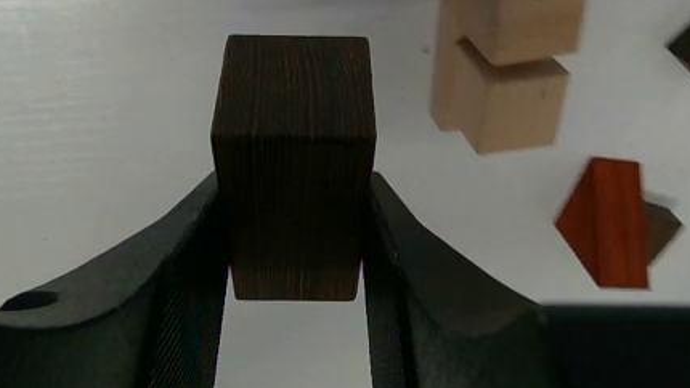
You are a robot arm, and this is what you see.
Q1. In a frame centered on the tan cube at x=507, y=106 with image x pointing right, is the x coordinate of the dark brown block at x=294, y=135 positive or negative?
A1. negative

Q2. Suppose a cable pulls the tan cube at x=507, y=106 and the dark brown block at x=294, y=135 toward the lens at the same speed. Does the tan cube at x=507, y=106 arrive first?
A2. no

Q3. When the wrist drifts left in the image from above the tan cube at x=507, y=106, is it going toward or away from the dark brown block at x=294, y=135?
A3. toward

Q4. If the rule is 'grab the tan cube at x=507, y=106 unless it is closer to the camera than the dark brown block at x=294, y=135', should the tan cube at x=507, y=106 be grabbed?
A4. yes

